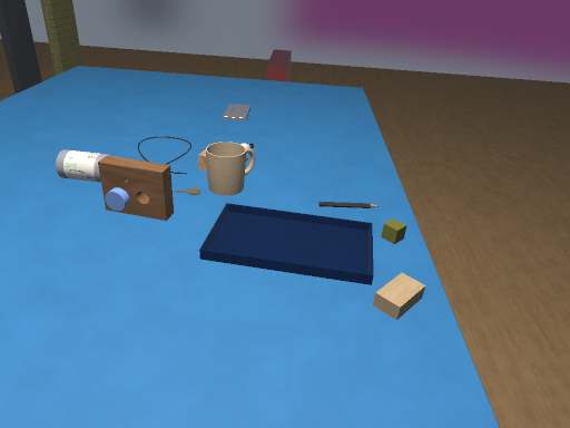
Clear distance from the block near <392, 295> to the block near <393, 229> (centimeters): 10
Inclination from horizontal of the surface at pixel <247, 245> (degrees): 0
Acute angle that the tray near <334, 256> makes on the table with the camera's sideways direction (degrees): 9
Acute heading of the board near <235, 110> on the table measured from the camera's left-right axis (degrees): 87
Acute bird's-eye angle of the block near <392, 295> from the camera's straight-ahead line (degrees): 43
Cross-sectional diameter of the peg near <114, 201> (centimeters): 4
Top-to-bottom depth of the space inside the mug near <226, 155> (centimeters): 8
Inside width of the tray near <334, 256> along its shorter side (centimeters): 14
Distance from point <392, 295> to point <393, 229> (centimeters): 16
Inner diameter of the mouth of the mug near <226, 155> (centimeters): 7
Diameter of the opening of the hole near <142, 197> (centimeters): 2
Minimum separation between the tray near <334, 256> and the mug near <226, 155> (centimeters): 6
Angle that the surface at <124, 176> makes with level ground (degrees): 89
